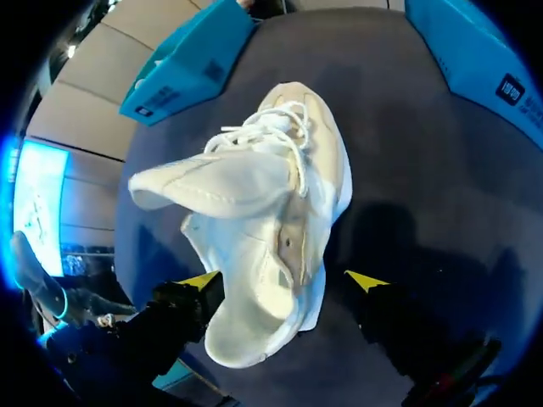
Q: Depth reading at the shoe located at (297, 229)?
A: 4.0 inches.
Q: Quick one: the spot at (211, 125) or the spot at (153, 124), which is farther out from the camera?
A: The spot at (153, 124).
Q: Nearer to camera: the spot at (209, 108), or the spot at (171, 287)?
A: The spot at (171, 287).
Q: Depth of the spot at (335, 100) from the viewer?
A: 7.8 inches.
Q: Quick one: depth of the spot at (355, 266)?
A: 6.9 inches.
